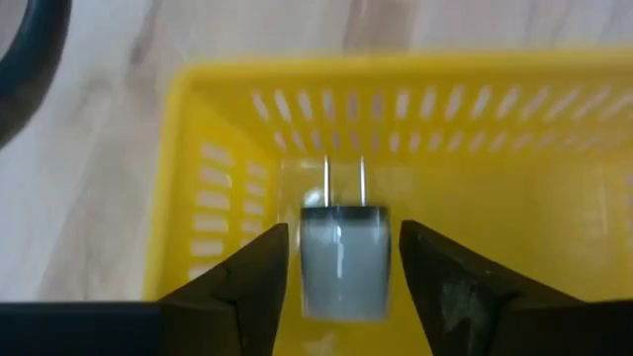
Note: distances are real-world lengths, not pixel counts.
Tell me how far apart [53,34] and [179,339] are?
207mm

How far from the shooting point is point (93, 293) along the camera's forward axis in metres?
0.142

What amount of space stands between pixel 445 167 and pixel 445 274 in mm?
59

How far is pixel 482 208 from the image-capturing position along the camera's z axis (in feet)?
0.399

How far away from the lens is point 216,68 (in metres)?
0.086

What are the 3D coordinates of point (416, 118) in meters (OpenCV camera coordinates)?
(0.030, -0.019, 0.099)

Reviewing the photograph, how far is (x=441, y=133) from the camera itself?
0.353 ft

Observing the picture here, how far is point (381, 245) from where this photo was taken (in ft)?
0.318

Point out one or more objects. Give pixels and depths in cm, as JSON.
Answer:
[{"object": "yellow bin", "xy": [475, 148], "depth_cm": 11.5}]

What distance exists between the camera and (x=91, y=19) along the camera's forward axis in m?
0.168

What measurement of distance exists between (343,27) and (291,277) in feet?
0.369

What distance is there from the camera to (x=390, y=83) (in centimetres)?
8.5

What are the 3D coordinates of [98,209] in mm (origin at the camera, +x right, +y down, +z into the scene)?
(-103, 13, 148)

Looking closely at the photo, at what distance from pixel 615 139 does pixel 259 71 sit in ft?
0.371

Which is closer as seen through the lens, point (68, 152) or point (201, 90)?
point (201, 90)

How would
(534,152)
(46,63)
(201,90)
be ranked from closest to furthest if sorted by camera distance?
(201,90) < (534,152) < (46,63)

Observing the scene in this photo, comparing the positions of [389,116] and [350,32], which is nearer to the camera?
[389,116]

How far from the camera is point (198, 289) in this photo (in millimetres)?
62
